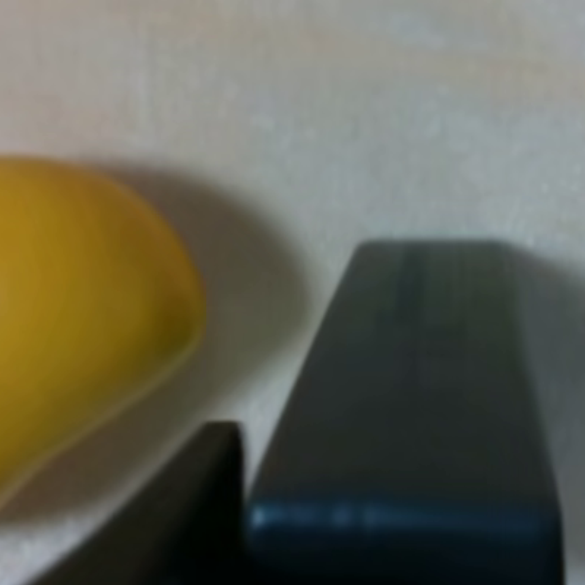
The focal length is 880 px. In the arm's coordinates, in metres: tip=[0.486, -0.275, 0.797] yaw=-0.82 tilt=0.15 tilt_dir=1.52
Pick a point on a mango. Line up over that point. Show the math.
Mango: at (66, 299)
Where the gripper would land: (444, 310)
Offset right in the picture ≈ -0.063 m
Offset up in the picture ≈ 0.014 m
Picture right, in the arm's axes = (cos(yaw), sin(yaw)) = (cos(-0.82), sin(-0.82)) = (0.682, -0.731)
Picture up, in the arm's axes = (-sin(yaw), cos(yaw)) = (0.731, 0.682)
Move = offset right · picture right + offset up · picture up = -0.063 · (0.682, -0.731) + 0.014 · (0.731, 0.682) = (-0.033, 0.056) m
New position = tip + move = (0.486, -0.275) + (-0.033, 0.056) = (0.453, -0.219) m
Distance to move = √((-0.033)² + 0.056²) = 0.065 m
Lined up already (within 0.02 m)? 0.065 ≥ 0.02, so no
